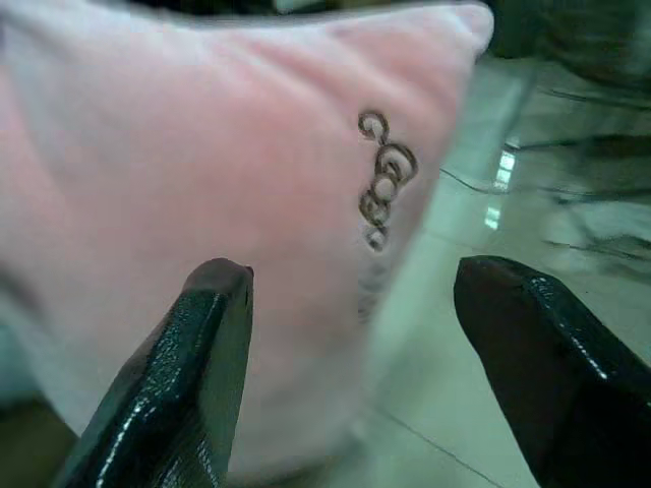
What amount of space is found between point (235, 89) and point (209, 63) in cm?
1.5

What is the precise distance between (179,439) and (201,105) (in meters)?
0.144

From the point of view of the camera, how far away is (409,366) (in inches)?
34.62

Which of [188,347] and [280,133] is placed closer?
[188,347]

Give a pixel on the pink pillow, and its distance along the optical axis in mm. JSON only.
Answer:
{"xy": [184, 153], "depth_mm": 172}

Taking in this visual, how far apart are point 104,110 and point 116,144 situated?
14mm

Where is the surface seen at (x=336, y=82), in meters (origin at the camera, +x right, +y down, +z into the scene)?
(0.005, -0.068, 0.180)

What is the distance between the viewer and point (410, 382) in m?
0.858

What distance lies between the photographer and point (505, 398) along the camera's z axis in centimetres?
8.4

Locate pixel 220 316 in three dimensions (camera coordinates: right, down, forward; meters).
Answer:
(-0.018, 0.013, 0.070)

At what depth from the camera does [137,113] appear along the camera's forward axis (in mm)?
168

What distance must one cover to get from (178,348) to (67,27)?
0.528 ft

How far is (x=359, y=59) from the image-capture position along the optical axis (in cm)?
18.0

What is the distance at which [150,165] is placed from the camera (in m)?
0.173

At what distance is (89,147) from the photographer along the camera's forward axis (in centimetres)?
17.1

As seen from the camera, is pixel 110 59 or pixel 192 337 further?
pixel 110 59

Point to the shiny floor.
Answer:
[529,183]

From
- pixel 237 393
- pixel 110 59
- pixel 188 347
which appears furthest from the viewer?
pixel 110 59

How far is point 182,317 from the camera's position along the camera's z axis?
69 mm
